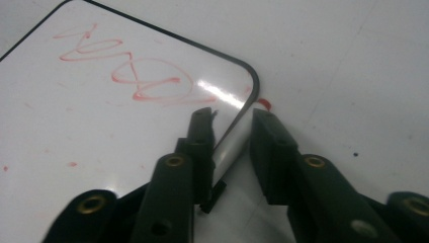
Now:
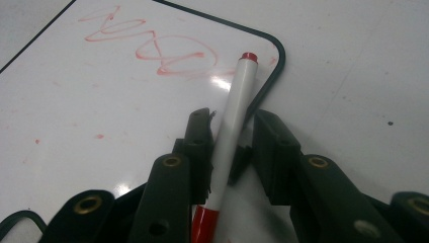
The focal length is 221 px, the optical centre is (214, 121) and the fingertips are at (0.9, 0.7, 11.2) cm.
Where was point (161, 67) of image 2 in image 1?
[137, 92]
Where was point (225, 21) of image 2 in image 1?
[201, 46]
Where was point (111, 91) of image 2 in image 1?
[86, 116]
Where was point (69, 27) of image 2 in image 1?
[43, 44]
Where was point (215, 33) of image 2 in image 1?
[191, 58]
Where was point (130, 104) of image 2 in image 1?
[104, 131]
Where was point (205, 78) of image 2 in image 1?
[182, 105]
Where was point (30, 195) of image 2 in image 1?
out of view
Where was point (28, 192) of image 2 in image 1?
out of view
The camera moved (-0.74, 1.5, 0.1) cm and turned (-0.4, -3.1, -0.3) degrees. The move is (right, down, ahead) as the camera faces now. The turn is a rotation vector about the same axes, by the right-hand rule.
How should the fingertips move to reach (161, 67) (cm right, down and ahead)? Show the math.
Match in image 1: (137, 92)
Lens distortion: small
With the camera's turn undone = (137, 92) rotated by (0.4, 3.1, 0.3) degrees = (150, 91)
Parallax in y = 91 - 67 = 24 px
Pixels from centre = 91 - 121 = -30 px
Depth = (focal length * move down - pixels from centre * move ahead) / parallax = (221 * 1.5 - (-30) * 0.1) / 24 = (331.5 - (-3)) / 24 = 334.5 / 24 = 13.9 cm
Right of the camera = (x - centre x) * depth / focal length = (161 - 214) * 13.9 / 221 = -3.3 cm
Down from the camera = (y - centre y) * depth / focal length = (67 - 121) * 13.9 / 221 = -3.4 cm
From the fingertips = (right, down, depth) - fingertips = (-3.3, -3.4, 13.9) - (0.9, 0.7, 11.2) = (-4.2, -4.1, 2.7) cm
Is that point where the fingertips would close? no
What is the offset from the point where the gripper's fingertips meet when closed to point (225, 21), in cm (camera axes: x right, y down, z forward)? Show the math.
Match in image 1: (201, 46)
Lens distortion: small
With the camera's turn undone = (201, 46) rotated by (0.4, 3.1, 0.3) degrees = (213, 44)
Parallax in y = 44 - 21 = 23 px
Pixels from centre = 44 - 121 = -77 px
Depth = (focal length * move down - pixels from centre * move ahead) / parallax = (221 * 1.5 - (-77) * 0.1) / 23 = (331.5 - (-7.7)) / 23 = 339.2 / 23 = 14.7 cm
Right of the camera = (x - centre x) * depth / focal length = (225 - 214) * 14.7 / 221 = 0.7 cm
Down from the camera = (y - centre y) * depth / focal length = (21 - 121) * 14.7 / 221 = -6.7 cm
From the fingertips = (right, down, depth) - fingertips = (0.7, -6.7, 14.7) - (0.9, 0.7, 11.2) = (-0.2, -7.4, 3.5) cm
Is that point where the fingertips would close? no
